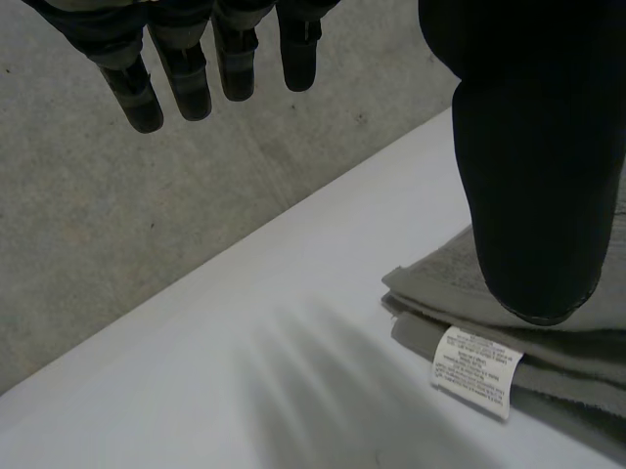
Taking pixel (x=363, y=336) as the closer one, how much farther is pixel (x=213, y=261) in centimeters? Round it. Use a full sentence.
Subtracting the depth of pixel (x=363, y=336) from that of pixel (x=213, y=261) gives 31 centimetres.
What's the depth to pixel (x=374, y=167) in centimeters? Round it. Use a full sentence.
Pixel (x=374, y=167) sits 69 centimetres from the camera.
Would you say pixel (x=421, y=44) lies more than 50 centimetres from where the camera is? (yes/no)
Yes
Depth-wise, which is further back, pixel (x=424, y=109) or pixel (x=317, y=208)? Use a full sentence.
Between pixel (x=317, y=208) and pixel (x=424, y=109), the one that lies farther from the camera is pixel (x=424, y=109).
At what distance from the camera does pixel (x=64, y=347) appear in centimeters? Round it. Use a full sentence.
Along the camera's viewing axis, pixel (x=64, y=347) is 60 centimetres out.
